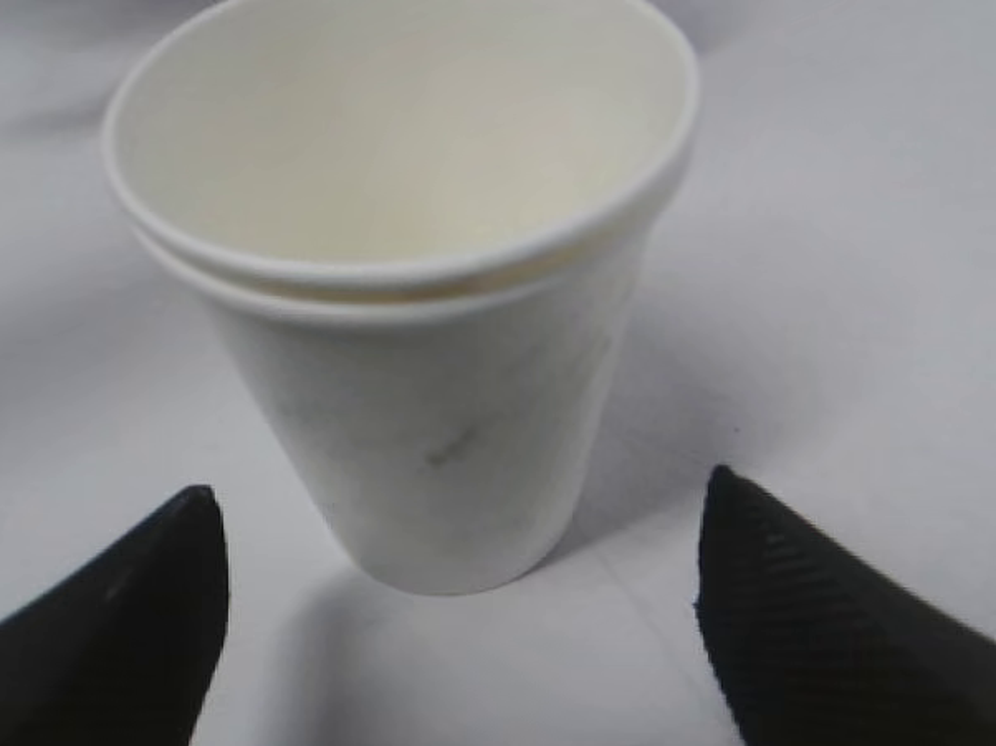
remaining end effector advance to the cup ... 1.8 in
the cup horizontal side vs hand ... left
